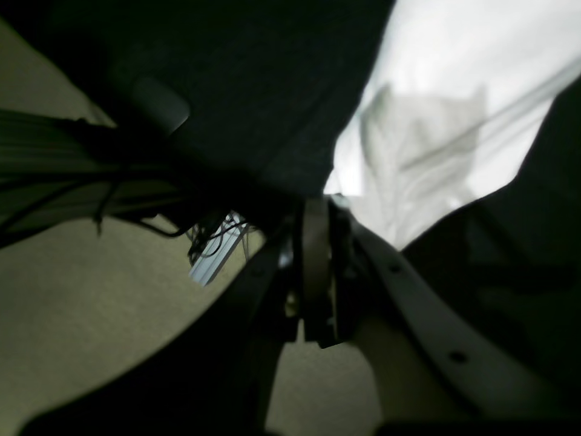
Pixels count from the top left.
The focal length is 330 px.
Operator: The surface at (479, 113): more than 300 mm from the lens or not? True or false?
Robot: False
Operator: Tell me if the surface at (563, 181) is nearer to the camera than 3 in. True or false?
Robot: False
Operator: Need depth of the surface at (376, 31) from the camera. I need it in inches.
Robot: 6.7 in
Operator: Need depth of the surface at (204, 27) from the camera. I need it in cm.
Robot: 19.4 cm
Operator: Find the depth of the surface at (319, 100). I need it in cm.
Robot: 18.5 cm
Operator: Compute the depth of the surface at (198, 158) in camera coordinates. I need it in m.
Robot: 0.209 m
